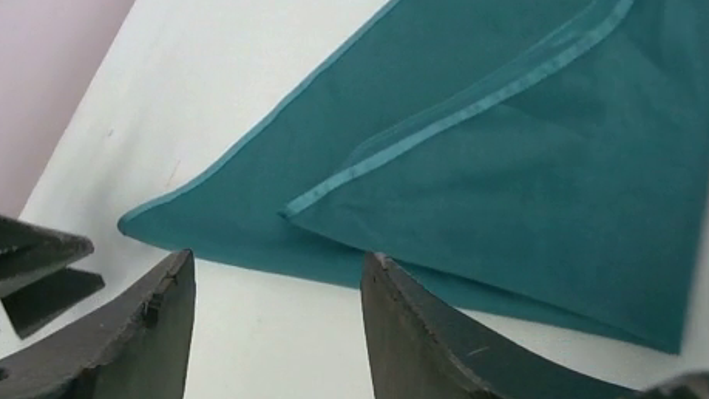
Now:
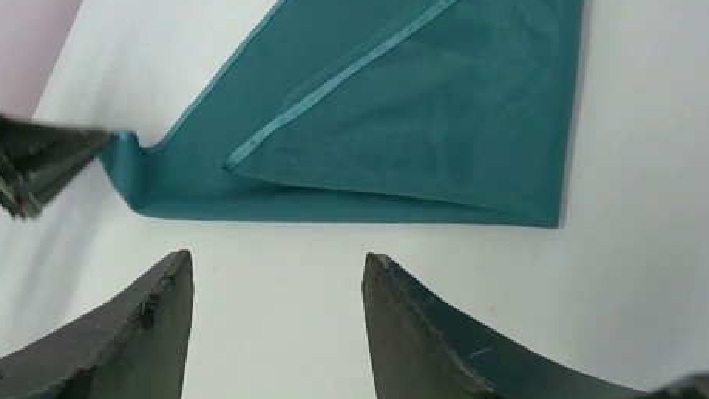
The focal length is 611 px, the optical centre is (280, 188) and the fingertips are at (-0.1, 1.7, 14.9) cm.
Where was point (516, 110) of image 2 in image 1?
[635, 209]
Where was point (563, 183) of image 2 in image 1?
[688, 306]
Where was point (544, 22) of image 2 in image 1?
[676, 110]
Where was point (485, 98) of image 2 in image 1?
[596, 187]
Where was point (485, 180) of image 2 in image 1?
[592, 284]
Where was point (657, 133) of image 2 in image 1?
out of view
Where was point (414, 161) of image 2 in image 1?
[505, 247]
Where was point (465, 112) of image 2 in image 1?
[571, 200]
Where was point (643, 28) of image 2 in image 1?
out of view
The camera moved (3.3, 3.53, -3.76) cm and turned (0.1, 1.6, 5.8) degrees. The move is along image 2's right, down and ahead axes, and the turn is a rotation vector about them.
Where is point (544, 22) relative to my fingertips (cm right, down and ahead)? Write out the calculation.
In image 1: (676, 110)
Lens distortion: small
Without the rotation = (676, 110) rotated by (-0.1, -1.6, -5.8) degrees = (643, 74)
Shift in x = 643 - 544 = 99 px
Pixels from centre = 643 - 280 = 363 px
Depth = (focal length * move right - pixels from centre * move ahead) / shift = (611 * 3.3 - 363 * (-3.76)) / 99 = (2016.3 - (-1364.88)) / 99 = 3381.18 / 99 = 34.2 cm
Right of the camera ~ 14.9 cm
Down from the camera ~ -9.3 cm
From the fingertips = (right, down, depth) - fingertips = (14.9, -9.3, 34.2) - (-0.1, 1.7, 14.9) = (15.0, -11.0, 19.3) cm
If I closed now, would that point be between the fingertips? no
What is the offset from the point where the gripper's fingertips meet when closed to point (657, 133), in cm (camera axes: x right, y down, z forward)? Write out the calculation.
In image 1: out of view, so can't triangulate
Depth by eye ~ 28.3 cm
Right of the camera ~ 17.7 cm
Down from the camera ~ -2.5 cm
From the fingertips = (right, down, depth) - fingertips = (17.7, -2.5, 28.3) - (-0.1, 1.7, 14.9) = (17.8, -4.2, 13.4) cm
If I closed now, would that point be between the fingertips? no
